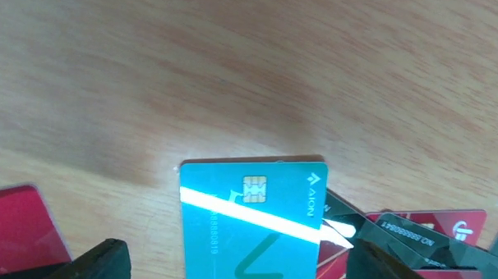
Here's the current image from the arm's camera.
Operator: How far should you strafe to line up with the red card near column 18, row 237? Answer in a sentence.
Robot: My estimate is 0.085 meters to the left.
Operator: Fingertips to the teal card near column 251, row 216, what's the distance? Answer in a sentence.
Robot: I'd put it at 0.030 meters.
Operator: What depth does the camera see the red card near column 18, row 237 at? Answer in a sentence.
Robot: It's 0.123 meters away.
